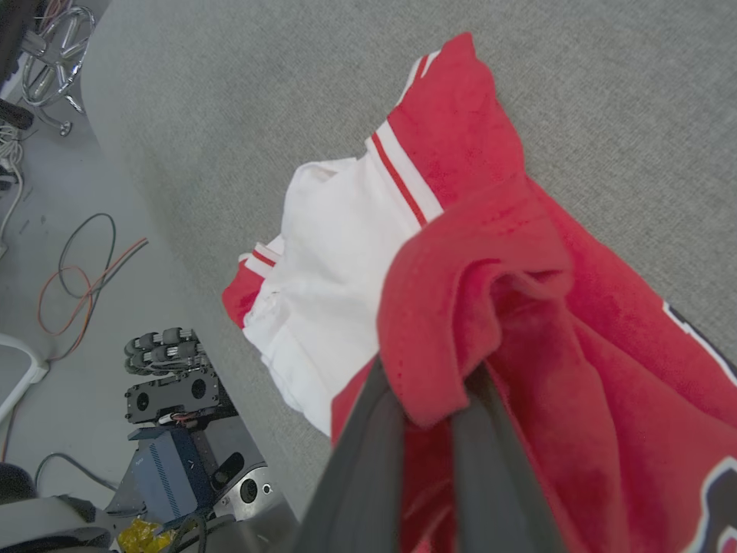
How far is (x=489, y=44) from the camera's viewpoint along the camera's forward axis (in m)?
0.17

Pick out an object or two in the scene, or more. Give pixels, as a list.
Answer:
- red fabric (538, 306)

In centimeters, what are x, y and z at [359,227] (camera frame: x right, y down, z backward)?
(-0.4, -2.3, -18.4)

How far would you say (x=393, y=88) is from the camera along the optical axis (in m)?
0.20

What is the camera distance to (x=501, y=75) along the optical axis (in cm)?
17.0

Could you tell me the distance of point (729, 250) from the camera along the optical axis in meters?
0.12

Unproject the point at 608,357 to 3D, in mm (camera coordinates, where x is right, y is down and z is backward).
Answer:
(88, 30, -129)

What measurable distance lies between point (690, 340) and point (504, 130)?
0.365 feet

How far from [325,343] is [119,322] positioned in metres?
0.99

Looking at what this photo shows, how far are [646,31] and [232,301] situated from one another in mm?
245

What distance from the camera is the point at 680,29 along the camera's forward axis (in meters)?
0.14

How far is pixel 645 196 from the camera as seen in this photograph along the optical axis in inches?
5.27

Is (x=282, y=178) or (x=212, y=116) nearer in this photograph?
(x=282, y=178)

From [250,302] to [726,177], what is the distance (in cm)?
22.9

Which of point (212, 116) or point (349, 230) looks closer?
point (349, 230)

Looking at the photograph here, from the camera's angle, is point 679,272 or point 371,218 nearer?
point 679,272

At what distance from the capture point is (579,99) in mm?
151

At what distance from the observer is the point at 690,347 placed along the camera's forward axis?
4.77 inches
